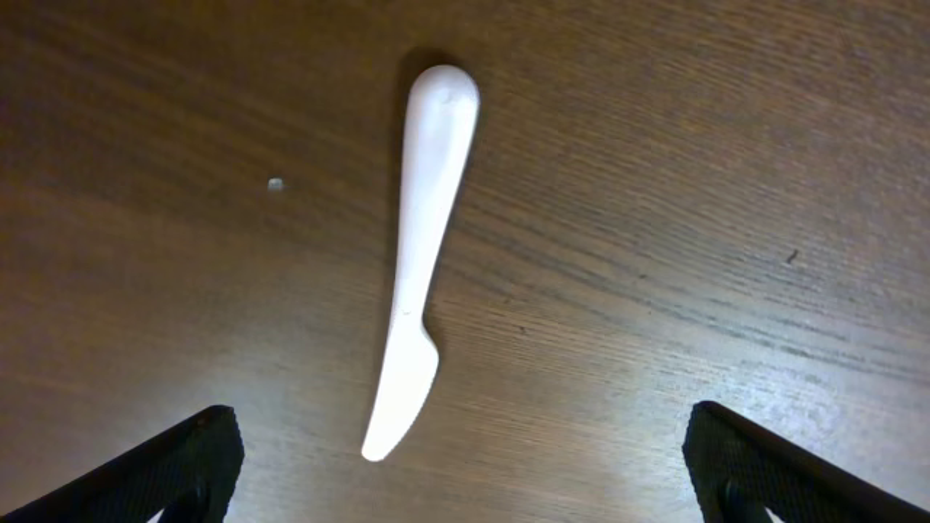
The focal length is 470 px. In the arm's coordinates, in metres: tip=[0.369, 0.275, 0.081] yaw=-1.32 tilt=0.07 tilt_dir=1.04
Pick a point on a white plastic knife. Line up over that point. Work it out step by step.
White plastic knife: pixel (411, 291)
Going straight down, the gripper lands at: (476, 257)
Gap right in the picture ≈ -0.025 m
Gap up in the picture ≈ -0.012 m
Picture right, in the arm's axes = (cos(yaw), sin(yaw)) = (cos(-1.32), sin(-1.32)) = (0.248, -0.969)
Picture up, in the arm's axes = (-sin(yaw), cos(yaw)) = (0.969, 0.248)
Move = gap right × picture right + gap up × picture up = -0.025 × (0.248, -0.969) + (-0.012) × (0.969, 0.248) = (-0.018, 0.021) m
Target = tip + move = (0.369, 0.275) + (-0.018, 0.021) = (0.351, 0.296) m
Length of the move = √((-0.018)² + 0.021²) = 0.028 m
Lined up before the move (within 0.02 m)? 0.028 ≥ 0.02, so no
